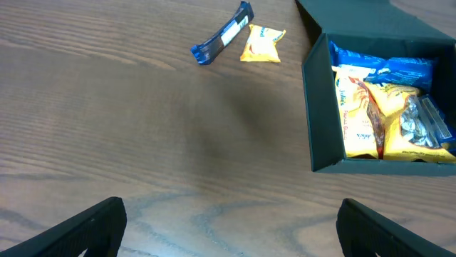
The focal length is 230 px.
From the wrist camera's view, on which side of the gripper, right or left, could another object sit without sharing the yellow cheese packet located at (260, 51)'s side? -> Left.
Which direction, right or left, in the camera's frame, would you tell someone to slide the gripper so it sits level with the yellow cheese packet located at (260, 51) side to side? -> Right.
